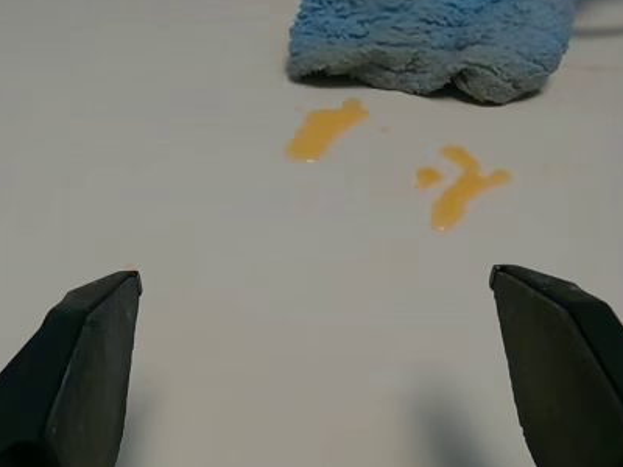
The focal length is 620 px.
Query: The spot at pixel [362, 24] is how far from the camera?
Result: About 29.9 centimeters.
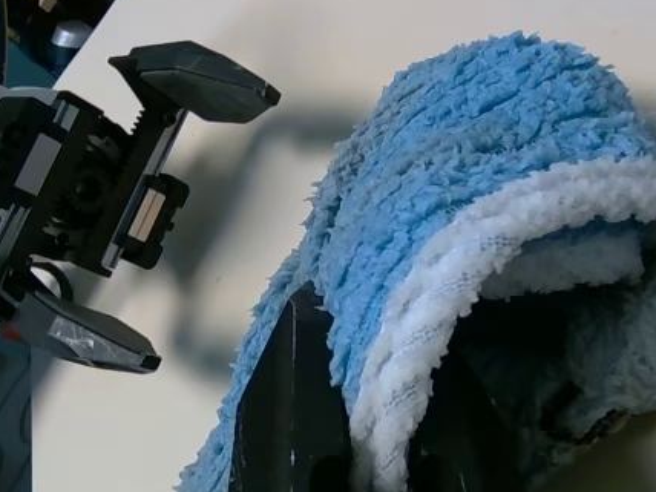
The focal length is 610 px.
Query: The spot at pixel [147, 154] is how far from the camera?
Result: About 22.0 centimeters.
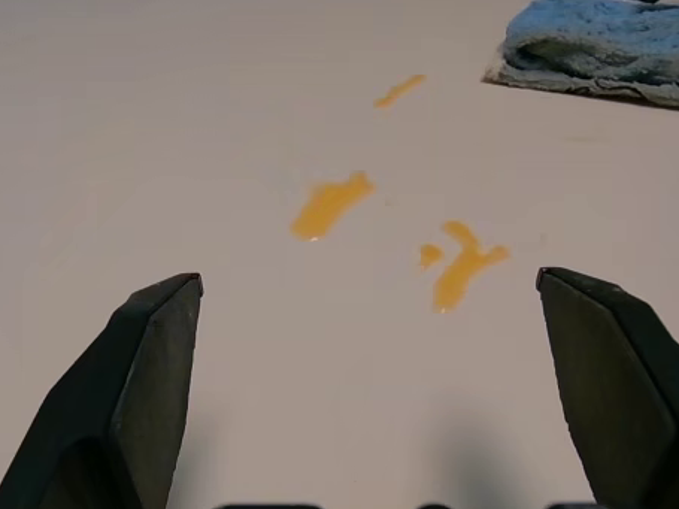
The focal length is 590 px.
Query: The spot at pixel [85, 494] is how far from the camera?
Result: About 7.5 centimeters.
